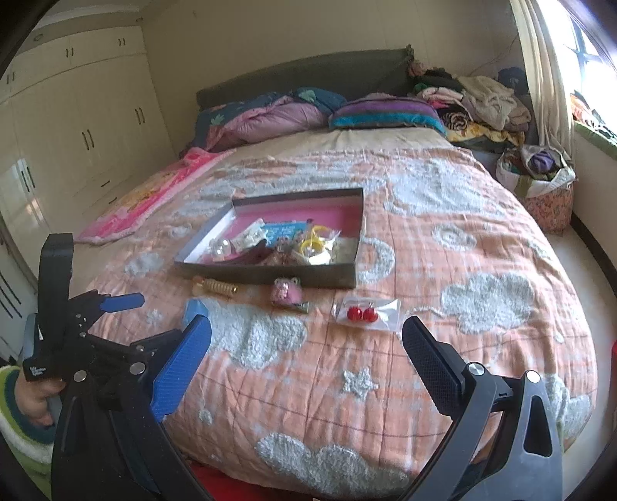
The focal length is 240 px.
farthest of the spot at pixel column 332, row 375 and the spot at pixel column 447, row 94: The spot at pixel column 447, row 94.
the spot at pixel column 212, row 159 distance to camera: 1179 millimetres.
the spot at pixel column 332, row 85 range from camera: 1677 millimetres.
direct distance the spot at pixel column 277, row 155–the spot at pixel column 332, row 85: 1288 millimetres.
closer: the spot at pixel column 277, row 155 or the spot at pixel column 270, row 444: The spot at pixel column 270, row 444.
